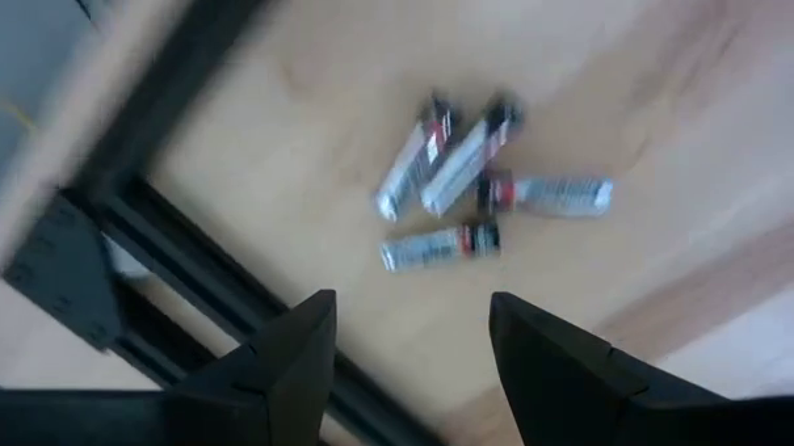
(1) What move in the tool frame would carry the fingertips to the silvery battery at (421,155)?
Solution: 0.006 m to the right, 0.031 m up, 0.066 m forward
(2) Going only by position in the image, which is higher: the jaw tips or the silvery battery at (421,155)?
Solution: The silvery battery at (421,155)
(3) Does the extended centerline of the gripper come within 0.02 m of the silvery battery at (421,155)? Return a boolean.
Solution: False
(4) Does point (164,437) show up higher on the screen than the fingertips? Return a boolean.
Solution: False
